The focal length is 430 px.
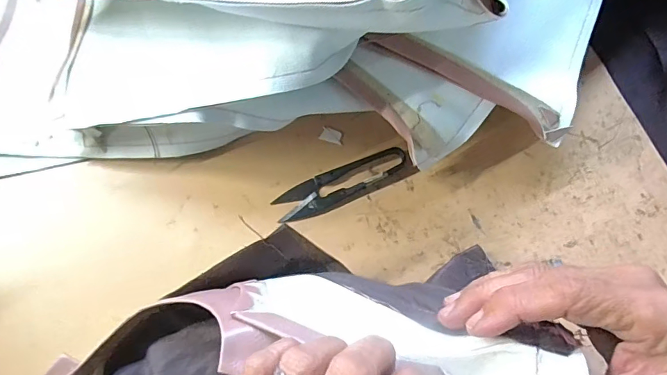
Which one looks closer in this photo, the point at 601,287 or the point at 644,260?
the point at 601,287

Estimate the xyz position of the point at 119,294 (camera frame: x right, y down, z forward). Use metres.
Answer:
(-0.146, 0.074, 0.297)

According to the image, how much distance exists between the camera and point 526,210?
0.31 metres

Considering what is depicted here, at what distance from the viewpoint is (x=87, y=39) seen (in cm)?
29.8

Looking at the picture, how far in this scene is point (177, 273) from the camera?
0.30 metres

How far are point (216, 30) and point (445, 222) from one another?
197 mm

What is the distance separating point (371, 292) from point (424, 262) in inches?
3.09

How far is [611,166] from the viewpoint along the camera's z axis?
1.043 feet

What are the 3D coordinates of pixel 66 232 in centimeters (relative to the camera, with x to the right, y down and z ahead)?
(-19.1, 3.3, 31.1)

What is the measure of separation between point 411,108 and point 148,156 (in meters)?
0.19

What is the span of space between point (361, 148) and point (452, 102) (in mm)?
72

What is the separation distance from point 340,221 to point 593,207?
7.14 inches

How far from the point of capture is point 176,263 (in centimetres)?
30.0

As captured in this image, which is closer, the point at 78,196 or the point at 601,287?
the point at 601,287

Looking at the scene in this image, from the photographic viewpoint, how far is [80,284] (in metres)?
0.30

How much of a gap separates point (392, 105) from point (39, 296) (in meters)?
0.27

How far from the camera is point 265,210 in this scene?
1.010ft

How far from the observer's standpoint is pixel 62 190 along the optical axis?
0.32m

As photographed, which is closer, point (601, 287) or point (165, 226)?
point (601, 287)

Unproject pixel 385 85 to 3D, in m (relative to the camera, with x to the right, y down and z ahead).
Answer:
(0.033, -0.065, 0.278)

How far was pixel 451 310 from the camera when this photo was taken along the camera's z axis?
0.20 metres
